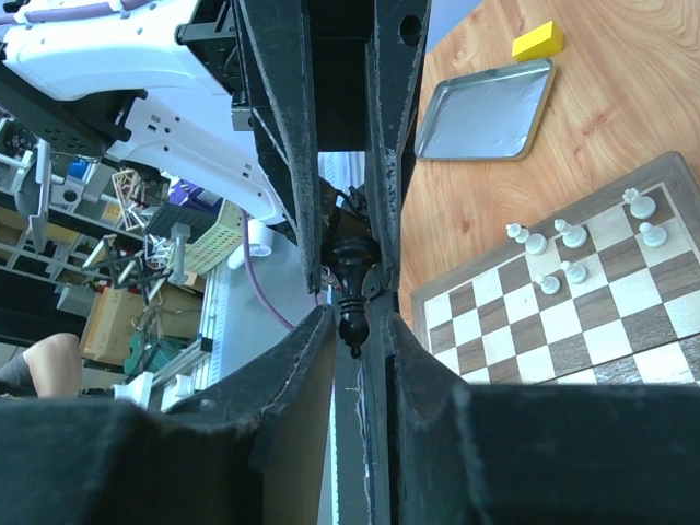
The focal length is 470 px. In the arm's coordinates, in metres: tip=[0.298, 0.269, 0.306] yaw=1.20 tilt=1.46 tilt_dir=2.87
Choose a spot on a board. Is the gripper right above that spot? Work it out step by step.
Board: pixel (664, 322)
Where the gripper would land: (356, 316)
Gap right in the picture ~ 0.029 m
Gap up in the picture ~ 0.070 m
Picture right, in the arm's axes = (cos(yaw), sin(yaw)) = (cos(1.20), sin(1.20)) = (0.362, 0.932)
Picture up, in the arm's axes = (-sin(yaw), cos(yaw)) = (-0.932, 0.362)
Move = gap right * picture right + gap up * picture up = 0.029 * (0.362, 0.932) + 0.070 * (-0.932, 0.362) = (-0.055, 0.052) m
Goal = tip + move = (0.298, 0.269) + (-0.055, 0.052) = (0.243, 0.321) m
Length of the move = sqrt((-0.055)**2 + 0.052**2) = 0.076 m
Lined up (within 0.02 m)? 0.076 >= 0.02, so no
